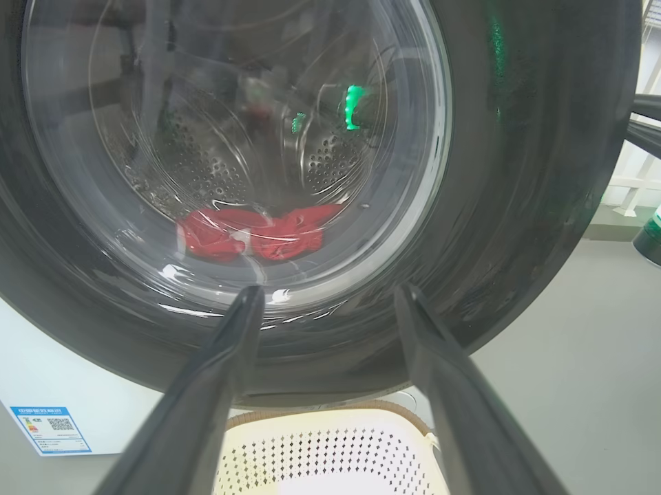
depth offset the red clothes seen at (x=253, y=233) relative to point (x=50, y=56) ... 134 mm
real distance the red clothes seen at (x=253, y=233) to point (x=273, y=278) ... 57 mm
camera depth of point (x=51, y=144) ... 266 mm
